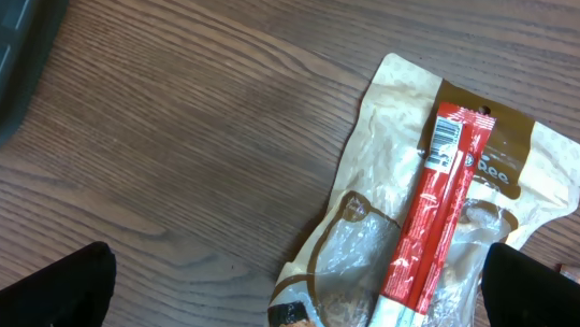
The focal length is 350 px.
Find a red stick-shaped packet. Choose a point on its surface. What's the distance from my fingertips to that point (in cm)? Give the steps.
Where the fingertips would meet: at (291, 263), depth ≈ 9.5 cm
Red stick-shaped packet: at (463, 127), depth ≈ 21.2 cm
Forward = object depth - fingertip depth = 21.2 - 9.5 = 11.7 cm
Right of the fingertips ≈ 10.4 cm
Down from the fingertips ≈ -4.1 cm
Distance = √(forward² + right² + down²) = √(11.7² + 10.4² + (-4.1)²) = 16.2 cm
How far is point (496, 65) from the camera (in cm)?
24.7
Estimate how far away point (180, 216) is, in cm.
25.9
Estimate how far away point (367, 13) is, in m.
0.253
